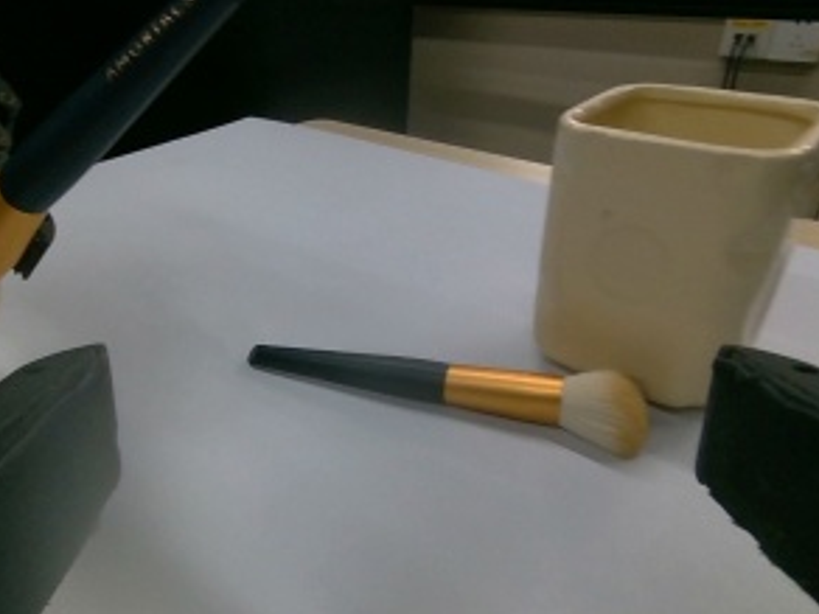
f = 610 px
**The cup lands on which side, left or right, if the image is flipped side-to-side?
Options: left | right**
left

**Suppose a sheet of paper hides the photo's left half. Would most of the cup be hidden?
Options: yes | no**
no

